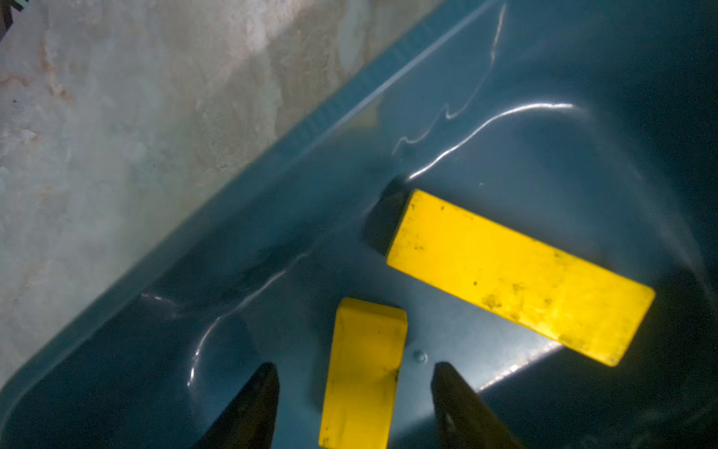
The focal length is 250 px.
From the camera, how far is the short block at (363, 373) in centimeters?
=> Close to 10 centimeters.
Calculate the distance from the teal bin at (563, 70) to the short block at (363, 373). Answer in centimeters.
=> roughly 12 centimeters
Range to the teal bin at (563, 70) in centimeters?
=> Somewhere near 8 centimeters.
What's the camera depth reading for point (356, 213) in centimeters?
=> It's roughly 11 centimeters from the lens.
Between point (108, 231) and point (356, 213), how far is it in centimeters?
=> Estimated: 13 centimeters.
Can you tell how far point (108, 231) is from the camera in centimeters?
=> Its depth is about 13 centimeters.
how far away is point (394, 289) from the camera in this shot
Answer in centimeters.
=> The depth is 11 centimeters.
